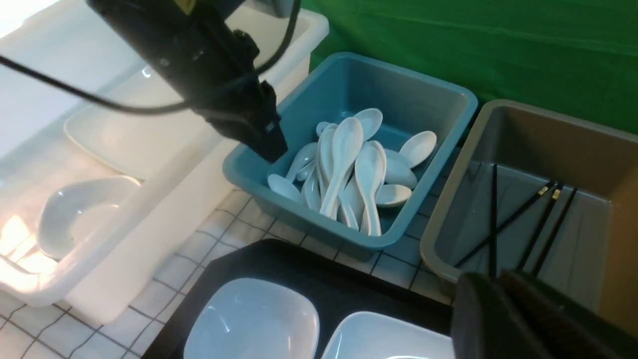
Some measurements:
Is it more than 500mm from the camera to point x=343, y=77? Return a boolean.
true
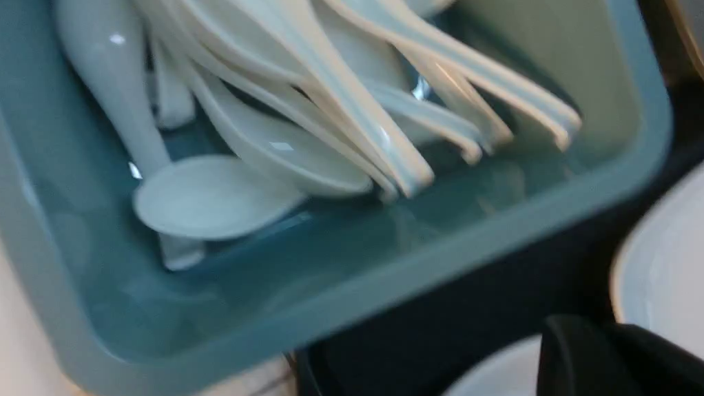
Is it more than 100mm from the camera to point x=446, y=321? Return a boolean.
true
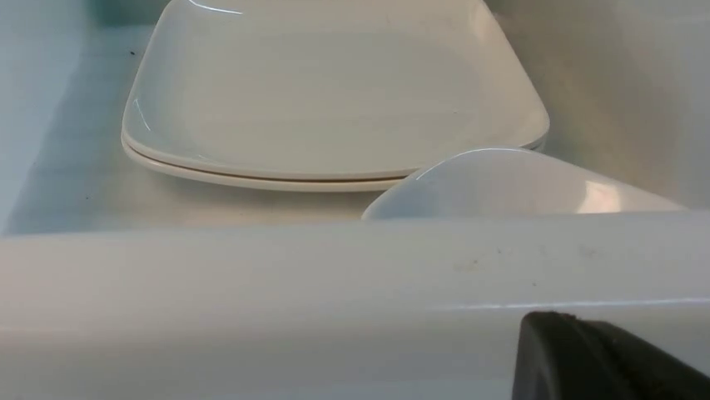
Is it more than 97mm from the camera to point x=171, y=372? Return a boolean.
true
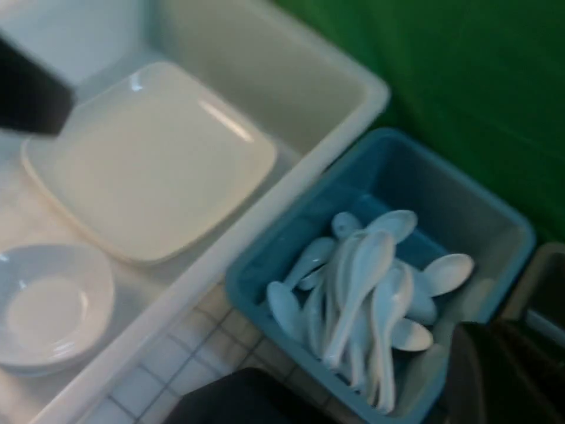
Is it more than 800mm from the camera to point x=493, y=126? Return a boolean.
false
